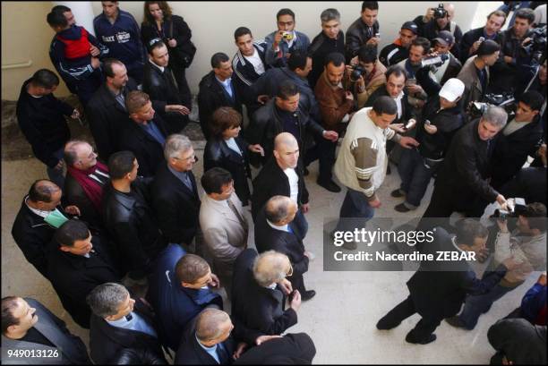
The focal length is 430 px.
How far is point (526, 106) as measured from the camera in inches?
141

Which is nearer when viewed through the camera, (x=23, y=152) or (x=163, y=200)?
(x=163, y=200)

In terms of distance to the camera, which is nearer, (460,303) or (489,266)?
(460,303)

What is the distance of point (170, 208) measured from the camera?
3467 mm

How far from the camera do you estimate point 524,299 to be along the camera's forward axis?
3145 millimetres

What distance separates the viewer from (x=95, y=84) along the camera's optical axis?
195 inches

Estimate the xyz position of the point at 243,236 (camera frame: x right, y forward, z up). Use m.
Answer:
(-0.25, 3.53, -0.44)

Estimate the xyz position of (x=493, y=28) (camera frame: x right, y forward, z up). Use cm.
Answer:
(253, 495, 179)

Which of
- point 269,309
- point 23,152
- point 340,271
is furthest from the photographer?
point 23,152

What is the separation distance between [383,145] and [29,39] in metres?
4.91

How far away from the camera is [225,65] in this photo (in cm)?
418

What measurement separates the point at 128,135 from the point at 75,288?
1.49 m

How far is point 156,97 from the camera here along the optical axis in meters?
4.49

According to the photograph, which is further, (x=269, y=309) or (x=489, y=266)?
(x=489, y=266)

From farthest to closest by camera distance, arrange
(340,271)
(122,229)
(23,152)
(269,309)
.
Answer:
(23,152)
(340,271)
(122,229)
(269,309)

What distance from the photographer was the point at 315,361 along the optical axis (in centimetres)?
346

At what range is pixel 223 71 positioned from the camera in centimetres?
422

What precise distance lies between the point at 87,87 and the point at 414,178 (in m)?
3.78

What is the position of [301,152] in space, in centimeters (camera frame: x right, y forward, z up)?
(27, 430, 31)

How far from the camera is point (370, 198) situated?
3748 mm

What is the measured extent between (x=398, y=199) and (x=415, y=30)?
6.23 feet

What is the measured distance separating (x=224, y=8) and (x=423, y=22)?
252cm

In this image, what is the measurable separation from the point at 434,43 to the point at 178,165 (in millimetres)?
3037
